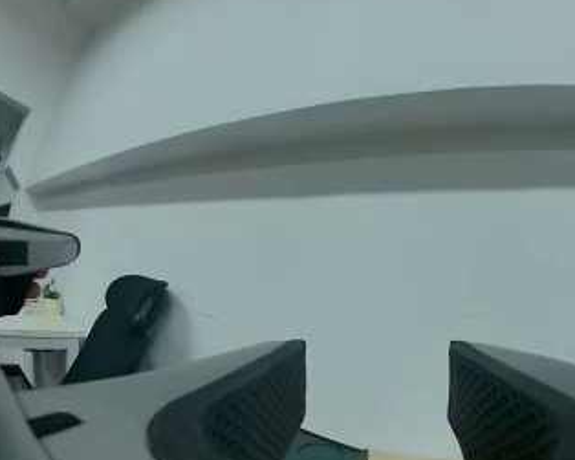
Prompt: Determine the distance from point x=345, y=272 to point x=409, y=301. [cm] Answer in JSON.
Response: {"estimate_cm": 16.3}

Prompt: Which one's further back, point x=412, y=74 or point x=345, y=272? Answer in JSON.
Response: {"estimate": "point x=345, y=272"}

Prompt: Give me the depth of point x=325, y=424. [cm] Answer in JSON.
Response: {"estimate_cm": 58.7}

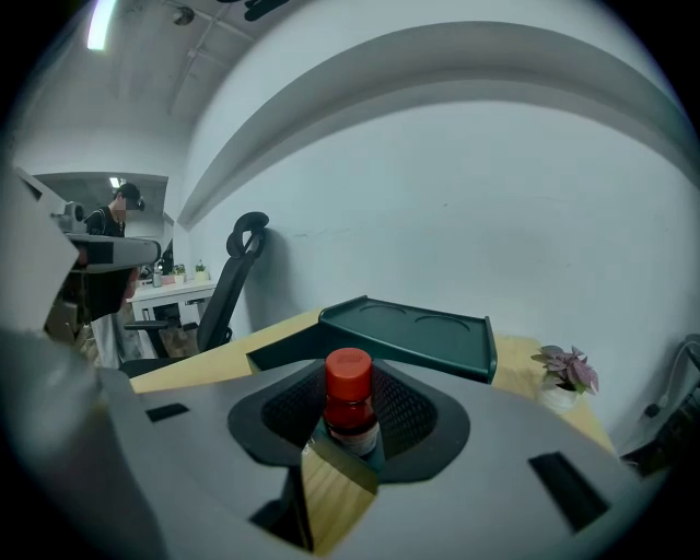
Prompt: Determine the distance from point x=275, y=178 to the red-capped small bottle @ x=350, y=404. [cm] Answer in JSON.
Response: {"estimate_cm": 80.2}

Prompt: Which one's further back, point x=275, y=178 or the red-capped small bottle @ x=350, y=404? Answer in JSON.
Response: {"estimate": "point x=275, y=178"}

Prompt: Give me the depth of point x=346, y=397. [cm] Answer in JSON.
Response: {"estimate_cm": 9.6}

